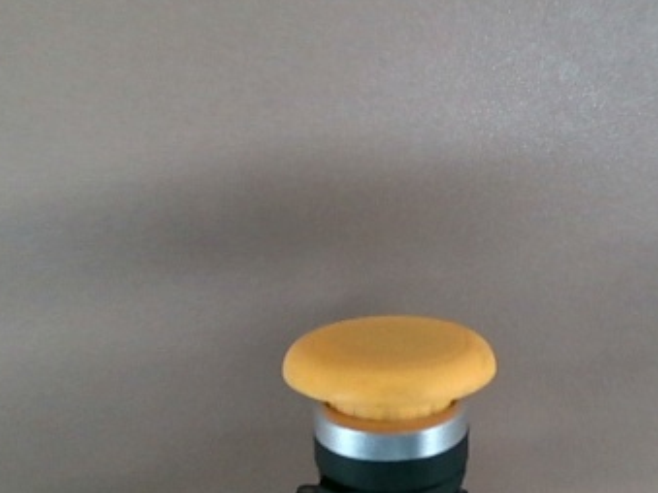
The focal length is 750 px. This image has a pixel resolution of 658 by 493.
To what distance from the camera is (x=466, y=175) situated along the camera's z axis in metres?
0.218

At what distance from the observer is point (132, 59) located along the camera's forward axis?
0.230 metres

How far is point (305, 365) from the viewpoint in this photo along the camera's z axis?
0.457 ft

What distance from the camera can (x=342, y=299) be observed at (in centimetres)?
22.9

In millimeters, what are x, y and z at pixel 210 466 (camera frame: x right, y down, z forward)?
(-37, 70, 242)

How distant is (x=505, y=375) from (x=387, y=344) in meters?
0.091

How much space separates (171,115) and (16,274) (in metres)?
0.069

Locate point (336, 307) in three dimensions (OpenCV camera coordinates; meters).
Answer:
(0.003, 0.019, 0.229)

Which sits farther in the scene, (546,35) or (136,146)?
(136,146)

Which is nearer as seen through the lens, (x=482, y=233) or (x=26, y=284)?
(x=482, y=233)

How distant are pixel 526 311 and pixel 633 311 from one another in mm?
32

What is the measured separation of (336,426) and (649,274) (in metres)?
0.125

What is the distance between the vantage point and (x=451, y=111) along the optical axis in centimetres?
21.7

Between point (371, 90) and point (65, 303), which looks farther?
point (65, 303)

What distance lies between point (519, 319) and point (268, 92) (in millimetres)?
99

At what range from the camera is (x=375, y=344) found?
0.480 ft

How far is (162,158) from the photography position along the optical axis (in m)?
0.232

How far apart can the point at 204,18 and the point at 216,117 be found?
1.07 inches

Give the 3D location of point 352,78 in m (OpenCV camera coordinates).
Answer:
(0.007, -0.047, 0.220)

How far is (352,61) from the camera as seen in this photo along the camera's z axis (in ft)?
0.721

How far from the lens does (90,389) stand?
24.5 cm
